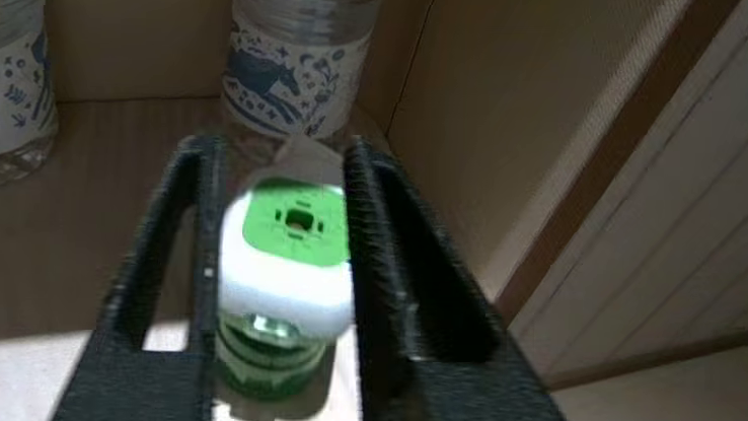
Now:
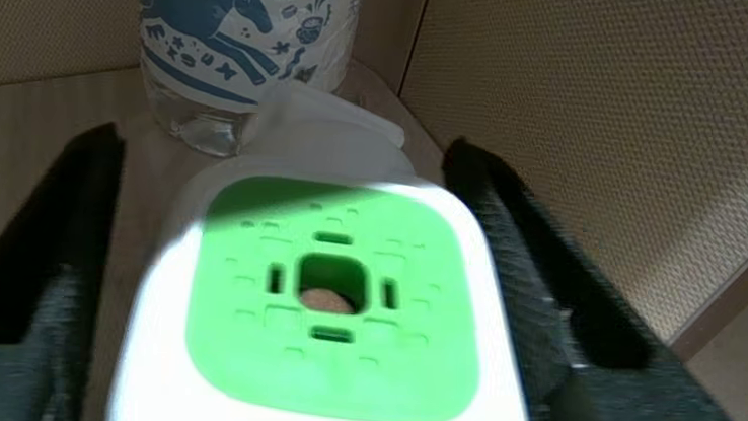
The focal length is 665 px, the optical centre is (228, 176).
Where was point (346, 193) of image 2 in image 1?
[313, 187]
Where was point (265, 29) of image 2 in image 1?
[296, 94]
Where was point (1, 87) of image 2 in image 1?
[130, 101]
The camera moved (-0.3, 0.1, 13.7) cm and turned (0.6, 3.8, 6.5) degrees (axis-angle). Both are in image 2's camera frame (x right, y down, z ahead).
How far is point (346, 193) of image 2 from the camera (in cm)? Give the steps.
Match in image 1: (313, 187)
Lens distortion: small
With the camera's turn undone = (313, 187) rotated by (-0.6, -3.8, -6.5) degrees = (270, 187)
Parallax in x = 270 - 346 = -76 px
Pixels from centre = 270 - 228 = 42 px
Depth = (focal length * move right - pixels from centre * move ahead) / parallax = (665 * (-0.3) - 42 * 13.7) / (-76) = (-199.5 - 575.4) / (-76) = -774.9 / (-76) = 10.2 cm
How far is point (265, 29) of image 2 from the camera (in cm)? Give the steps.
Match in image 1: (296, 94)
Lens distortion: small
With the camera's turn undone = (296, 94) rotated by (-0.6, -3.8, -6.5) degrees = (242, 97)
Parallax in y = 97 - 29 = 68 px
Pixels from centre = 97 - 176 = -79 px
Depth = (focal length * move down - pixels from centre * move ahead) / parallax = (665 * 0.1 - (-79) * 13.7) / 68 = (66.5 - (-1082.3)) / 68 = 1148.8 / 68 = 16.9 cm
